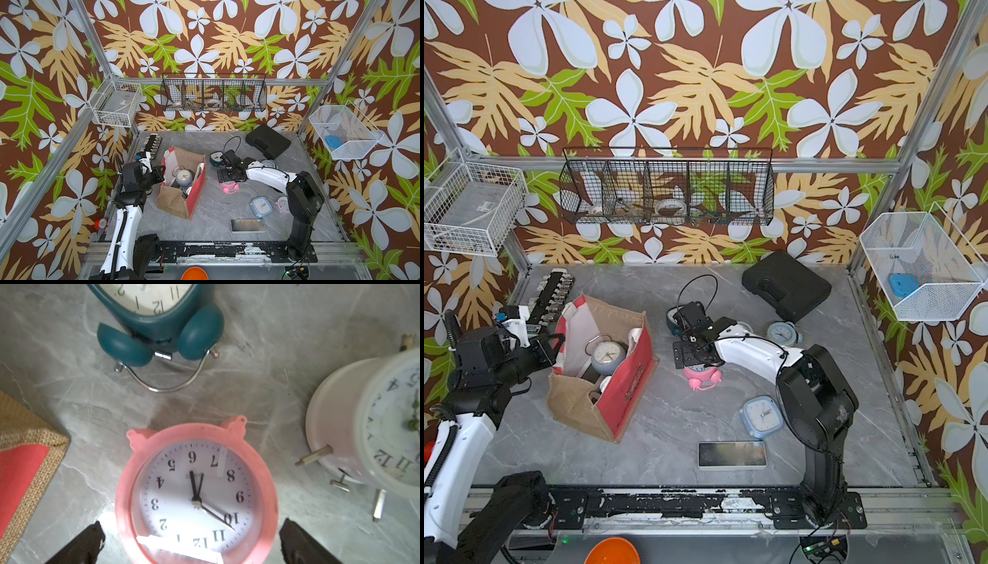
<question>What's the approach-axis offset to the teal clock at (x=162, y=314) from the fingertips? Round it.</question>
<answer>Around 5cm</answer>
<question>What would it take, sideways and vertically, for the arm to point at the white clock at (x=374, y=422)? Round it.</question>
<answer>12cm right, 4cm up</answer>
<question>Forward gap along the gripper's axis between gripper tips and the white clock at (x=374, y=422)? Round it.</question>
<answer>Around 4cm</answer>
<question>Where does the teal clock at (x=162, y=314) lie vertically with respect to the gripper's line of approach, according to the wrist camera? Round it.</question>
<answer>10cm up</answer>
